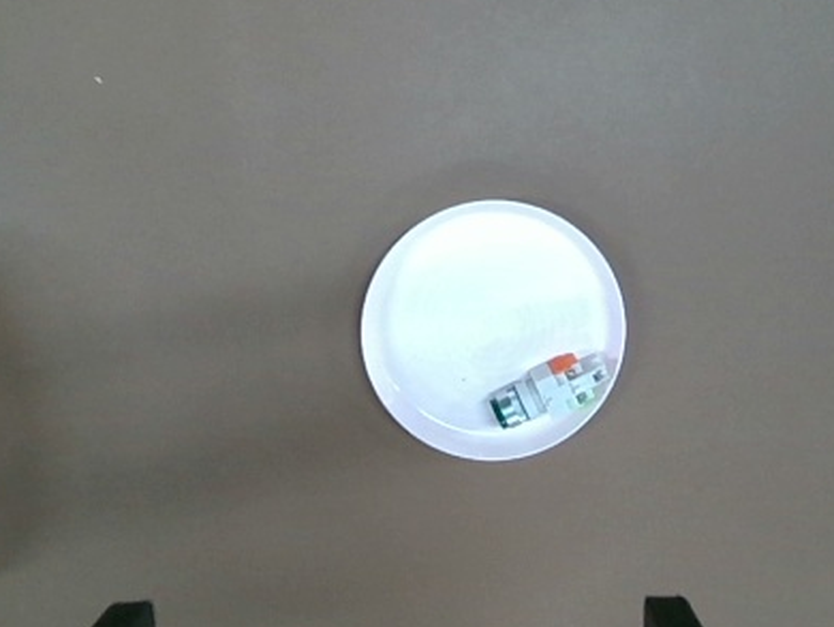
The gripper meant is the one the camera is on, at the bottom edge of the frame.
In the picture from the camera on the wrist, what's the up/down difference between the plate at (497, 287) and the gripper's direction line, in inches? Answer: 1.1 in up.
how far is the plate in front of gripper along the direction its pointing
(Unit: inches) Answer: About 16.8 in.
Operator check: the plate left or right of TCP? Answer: Right.
